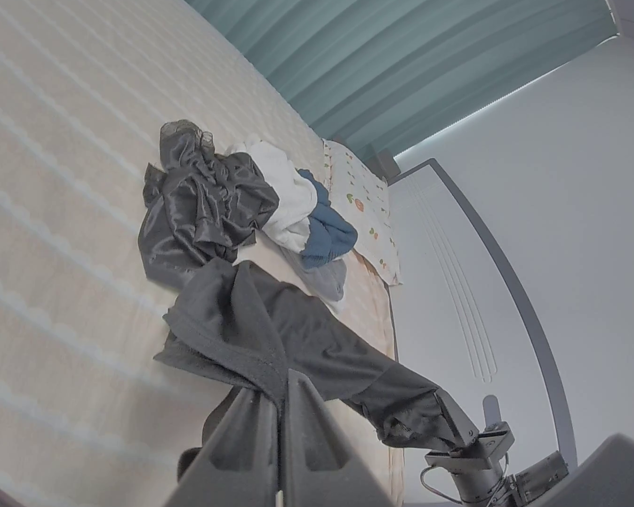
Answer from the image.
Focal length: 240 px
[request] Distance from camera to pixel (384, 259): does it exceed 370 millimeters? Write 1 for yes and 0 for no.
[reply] 1
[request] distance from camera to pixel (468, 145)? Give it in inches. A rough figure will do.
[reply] Its depth is about 47 inches.
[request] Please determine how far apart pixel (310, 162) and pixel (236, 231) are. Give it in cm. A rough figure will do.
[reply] About 65 centimeters apart.
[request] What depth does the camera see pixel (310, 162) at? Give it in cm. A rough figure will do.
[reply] Looks like 90 centimeters.
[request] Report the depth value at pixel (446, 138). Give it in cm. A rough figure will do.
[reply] Roughly 136 centimeters.
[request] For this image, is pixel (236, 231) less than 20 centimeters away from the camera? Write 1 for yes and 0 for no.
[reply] 0
